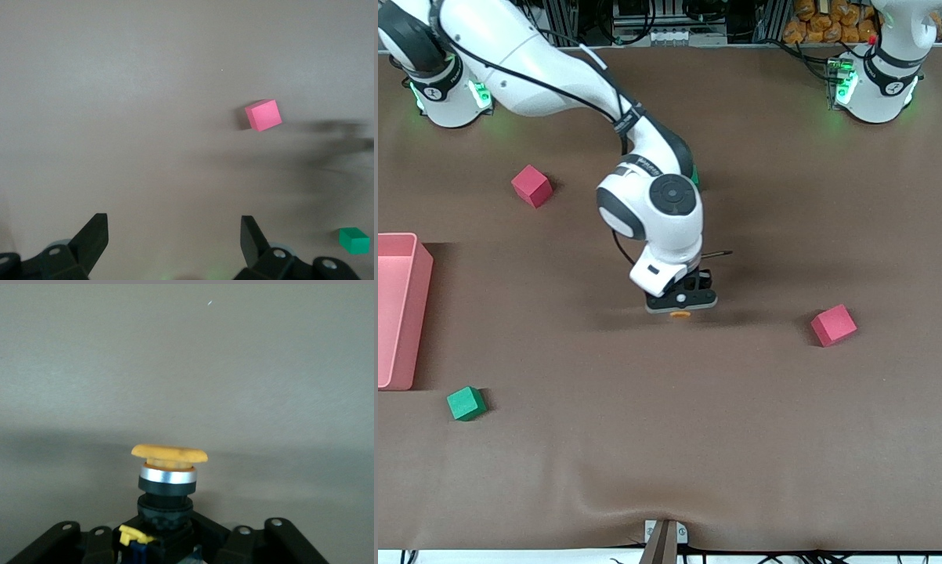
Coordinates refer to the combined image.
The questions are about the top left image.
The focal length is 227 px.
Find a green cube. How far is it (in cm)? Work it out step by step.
Position in the image: (354, 240)
Opposite edges: (354, 227), (354, 253)
Size in pixels = 253 - 227 = 26 px
True size: about 7.1 cm
Distance from the camera = focal length * true size / size in pixels = 227 * 7.1 / 26 = 62.0 cm
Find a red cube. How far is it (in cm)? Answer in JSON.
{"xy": [264, 114], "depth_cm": 53.5}
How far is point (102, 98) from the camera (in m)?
0.585
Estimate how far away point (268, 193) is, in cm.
64.1
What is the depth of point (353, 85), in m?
0.580
